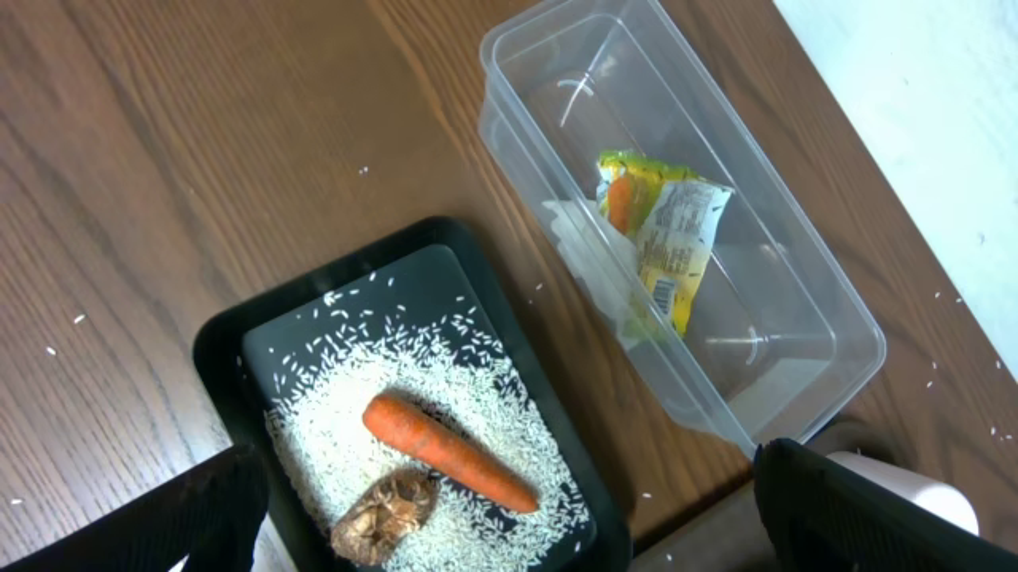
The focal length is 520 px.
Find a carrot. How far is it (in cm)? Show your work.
Location: (398, 421)
Opposite edges: (368, 407), (536, 500)
Size in pixels = sqrt((536 - 368)^2 + (500 - 407)^2) = 192 px
Actual size ≈ 13.3 cm
Distance = focal length * actual size / size in pixels = 520 * 13.3 / 192 = 36.0 cm
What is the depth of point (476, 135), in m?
0.410
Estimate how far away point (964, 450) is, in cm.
46.2
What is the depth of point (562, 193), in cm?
32.3
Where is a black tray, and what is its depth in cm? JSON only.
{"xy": [228, 378], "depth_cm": 33.0}
